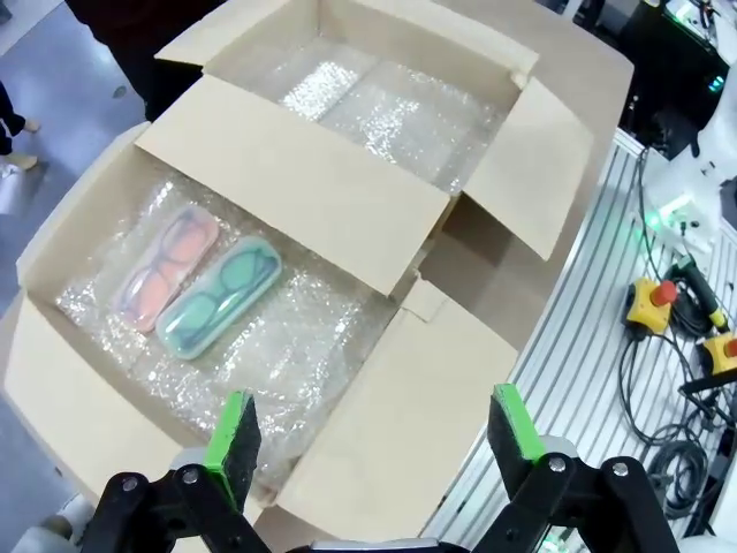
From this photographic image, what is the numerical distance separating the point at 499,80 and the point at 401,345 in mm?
404

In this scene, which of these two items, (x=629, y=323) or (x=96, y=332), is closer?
(x=96, y=332)

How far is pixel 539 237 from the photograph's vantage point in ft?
1.385

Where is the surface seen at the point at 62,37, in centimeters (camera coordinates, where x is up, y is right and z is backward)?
(153.3, -190.6, -176.4)

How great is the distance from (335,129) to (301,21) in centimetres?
20.2

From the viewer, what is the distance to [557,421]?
584 millimetres

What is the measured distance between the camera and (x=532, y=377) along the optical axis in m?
0.608

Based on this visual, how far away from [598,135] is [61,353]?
81.2 cm

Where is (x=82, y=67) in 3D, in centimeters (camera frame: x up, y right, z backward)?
(117.7, -156.0, -167.9)

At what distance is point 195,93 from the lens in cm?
44.1

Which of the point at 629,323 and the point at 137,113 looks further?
the point at 137,113

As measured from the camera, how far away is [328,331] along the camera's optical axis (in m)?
0.454

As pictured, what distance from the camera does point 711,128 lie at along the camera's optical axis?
0.553m

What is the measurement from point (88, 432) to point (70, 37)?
8.781 feet

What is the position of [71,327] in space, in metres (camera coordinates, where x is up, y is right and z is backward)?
(-0.053, -0.351, -0.407)

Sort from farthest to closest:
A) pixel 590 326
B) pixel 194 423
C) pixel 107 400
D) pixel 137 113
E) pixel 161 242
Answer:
pixel 137 113 > pixel 590 326 > pixel 161 242 > pixel 194 423 > pixel 107 400

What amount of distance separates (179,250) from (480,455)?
0.505 m

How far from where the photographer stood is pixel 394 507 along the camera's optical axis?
319 mm

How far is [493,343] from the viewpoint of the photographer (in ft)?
1.243

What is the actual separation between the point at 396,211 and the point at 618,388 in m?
0.516

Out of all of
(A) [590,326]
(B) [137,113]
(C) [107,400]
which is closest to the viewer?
(C) [107,400]

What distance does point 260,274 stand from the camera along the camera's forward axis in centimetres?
44.2

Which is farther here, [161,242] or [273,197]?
[161,242]
